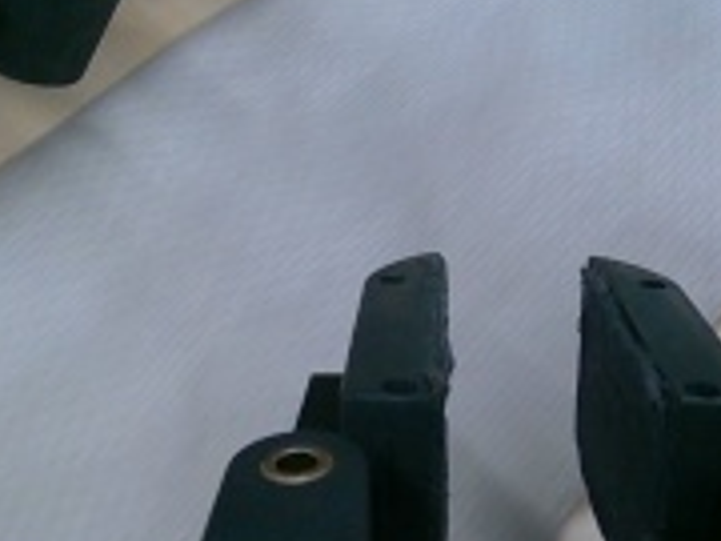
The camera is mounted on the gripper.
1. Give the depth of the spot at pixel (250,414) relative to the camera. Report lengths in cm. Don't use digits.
Fourteen centimetres.
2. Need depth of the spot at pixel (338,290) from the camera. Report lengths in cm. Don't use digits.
Fifteen centimetres.
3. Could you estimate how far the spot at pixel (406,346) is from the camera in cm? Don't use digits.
Eight centimetres.
